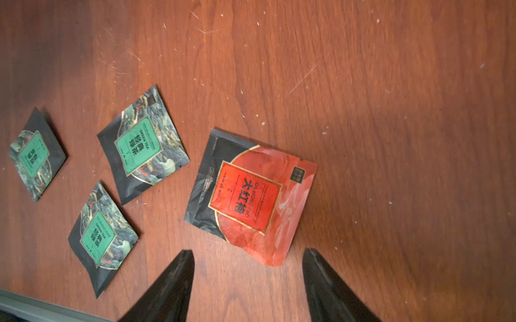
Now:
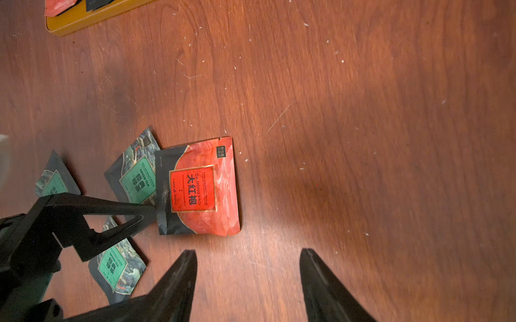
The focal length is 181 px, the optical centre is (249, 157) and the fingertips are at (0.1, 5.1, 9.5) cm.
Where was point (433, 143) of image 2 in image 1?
[467, 107]
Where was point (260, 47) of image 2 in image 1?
[287, 2]
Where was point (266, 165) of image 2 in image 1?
[285, 128]
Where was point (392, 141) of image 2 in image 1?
[424, 105]
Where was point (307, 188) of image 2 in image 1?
[329, 154]
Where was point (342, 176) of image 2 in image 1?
[368, 141]
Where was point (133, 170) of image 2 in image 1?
[132, 131]
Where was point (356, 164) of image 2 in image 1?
[384, 129]
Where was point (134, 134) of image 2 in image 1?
[135, 93]
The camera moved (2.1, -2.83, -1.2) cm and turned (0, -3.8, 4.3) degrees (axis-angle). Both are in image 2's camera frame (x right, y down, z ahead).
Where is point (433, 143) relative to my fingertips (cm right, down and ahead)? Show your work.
Same point in image 1: (467, 107)
Lens distortion: small
Without the rotation = (467, 107) rotated by (0, 3.8, -4.3) degrees = (494, 84)
Shift in x = 494 - 433 = 61 px
Pixels from centre = 494 - 249 = 245 px
Depth = (focal length * move right - pixels from centre * move ahead) / shift = (181 * 2.1 - 245 * (-1.2)) / 61 = (380.1 - (-294)) / 61 = 674.1 / 61 = 11.1 cm
Right of the camera = (x - centre x) * depth / focal length = (433 - 249) * 11.1 / 181 = 11.3 cm
Down from the camera = (y - centre y) * depth / focal length = (143 - 157) * 11.1 / 181 = -0.9 cm
Offset = (right, down, depth) - fingertips = (11.3, -0.9, 11.1) - (0.1, 5.1, 9.5) = (11.2, -6.0, 1.6) cm
Between the fingers? no
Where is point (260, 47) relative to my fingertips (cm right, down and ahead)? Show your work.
Same point in image 1: (287, 2)
Lens distortion: small
Without the rotation = (287, 2) rotated by (0, 3.8, -4.3) degrees = (288, -3)
Shift in y = -3 - 47 = -50 px
Pixels from centre = -3 - 157 = -160 px
Depth = (focal length * move down - pixels from centre * move ahead) / shift = (181 * (-2.83) - (-160) * (-1.2)) / (-50) = (-512.23 - 192) / (-50) = -704.23 / (-50) = 14.1 cm
Right of the camera ~ 0.9 cm
Down from the camera ~ -8.1 cm
Offset = (right, down, depth) - fingertips = (0.9, -8.1, 14.1) - (0.1, 5.1, 9.5) = (0.8, -13.2, 4.6) cm
Between the fingers? no
